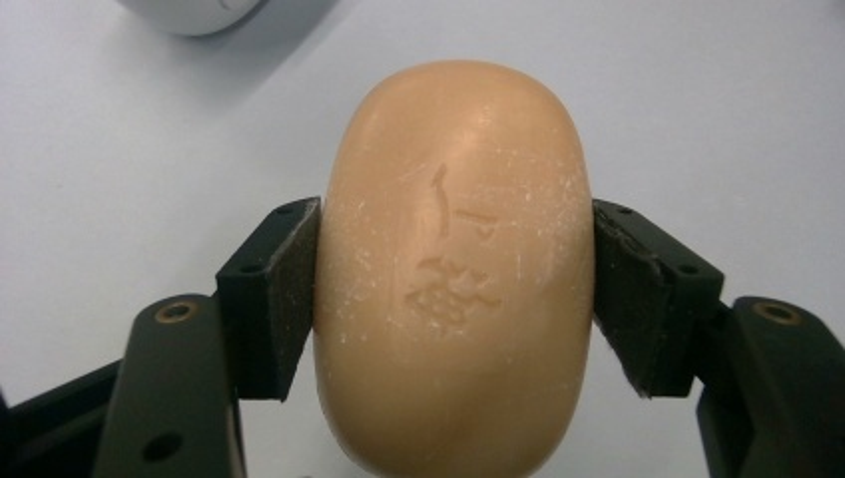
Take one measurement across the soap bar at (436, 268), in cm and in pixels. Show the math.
Physical size: about 5.9 cm
Opposite edges: (317, 268), (592, 268)
Size in the image = 592 - 317 = 275 px
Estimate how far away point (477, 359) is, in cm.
7.9
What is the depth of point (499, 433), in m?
0.082
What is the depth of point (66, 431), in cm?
6.3
